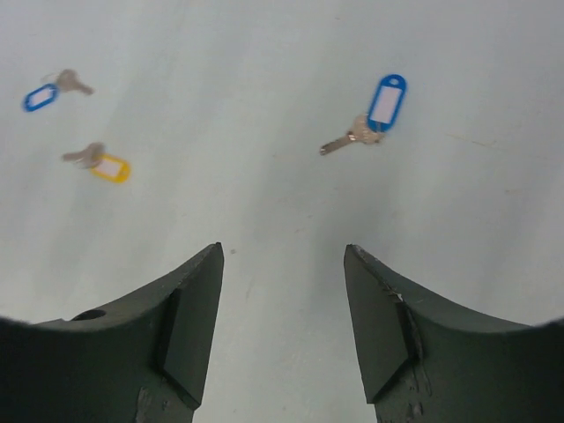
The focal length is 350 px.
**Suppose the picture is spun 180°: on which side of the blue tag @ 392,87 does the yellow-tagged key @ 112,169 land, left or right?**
right

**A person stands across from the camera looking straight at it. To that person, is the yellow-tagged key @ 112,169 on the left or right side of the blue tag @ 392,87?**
right

